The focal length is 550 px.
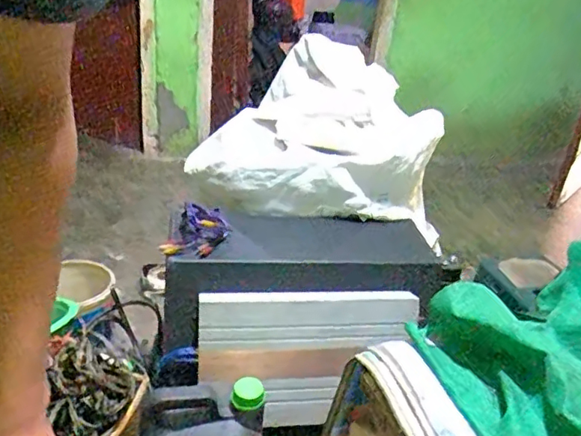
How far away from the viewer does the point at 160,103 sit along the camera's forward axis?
6.942 feet

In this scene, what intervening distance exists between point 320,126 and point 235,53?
1379 millimetres

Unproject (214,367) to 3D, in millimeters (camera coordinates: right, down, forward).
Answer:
(-130, 256, 949)

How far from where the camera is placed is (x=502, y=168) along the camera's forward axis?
7.248ft

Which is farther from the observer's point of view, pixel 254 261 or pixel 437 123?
pixel 437 123

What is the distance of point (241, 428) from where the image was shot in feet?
2.68

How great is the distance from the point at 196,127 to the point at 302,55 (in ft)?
2.87

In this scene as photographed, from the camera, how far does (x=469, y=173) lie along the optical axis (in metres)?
2.39

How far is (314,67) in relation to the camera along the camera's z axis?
1.32 m

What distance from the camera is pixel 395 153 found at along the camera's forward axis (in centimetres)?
110.4

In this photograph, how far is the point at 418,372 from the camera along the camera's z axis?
499mm

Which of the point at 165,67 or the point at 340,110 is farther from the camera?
the point at 165,67

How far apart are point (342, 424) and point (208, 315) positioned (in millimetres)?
405

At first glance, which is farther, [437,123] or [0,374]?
[437,123]

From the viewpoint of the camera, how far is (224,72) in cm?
250.9

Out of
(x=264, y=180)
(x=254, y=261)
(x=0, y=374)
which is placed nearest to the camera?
(x=0, y=374)

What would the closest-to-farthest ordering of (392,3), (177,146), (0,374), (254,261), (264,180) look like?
(0,374) < (254,261) < (264,180) < (392,3) < (177,146)

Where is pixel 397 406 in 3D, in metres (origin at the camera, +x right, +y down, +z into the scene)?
(0.092, 0.162, 0.471)

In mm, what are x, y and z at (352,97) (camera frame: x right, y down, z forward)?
(135, -263, 1204)

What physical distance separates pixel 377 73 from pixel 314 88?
0.16 metres

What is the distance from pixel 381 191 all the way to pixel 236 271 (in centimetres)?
36.0

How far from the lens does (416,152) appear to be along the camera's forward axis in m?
1.14

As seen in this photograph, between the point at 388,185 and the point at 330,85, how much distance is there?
28.7cm
